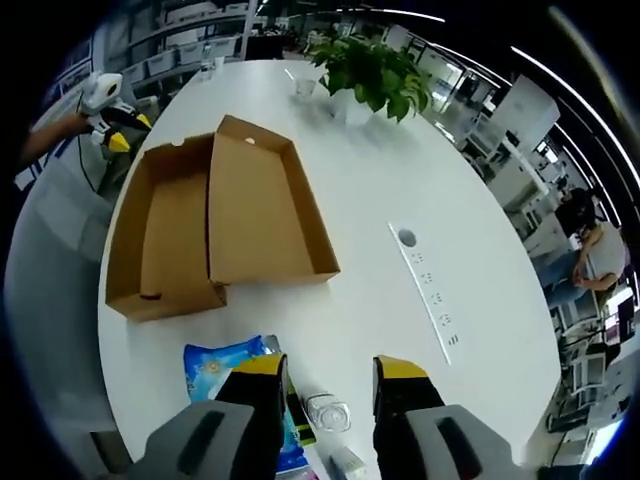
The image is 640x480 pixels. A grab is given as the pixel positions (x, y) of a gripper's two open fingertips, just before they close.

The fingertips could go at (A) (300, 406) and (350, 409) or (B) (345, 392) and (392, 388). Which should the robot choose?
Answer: A

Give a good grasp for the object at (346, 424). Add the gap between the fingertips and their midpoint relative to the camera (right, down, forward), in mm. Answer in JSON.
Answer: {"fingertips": [[297, 411], [351, 406]], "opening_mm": 50, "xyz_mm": [-3, 138, 156]}

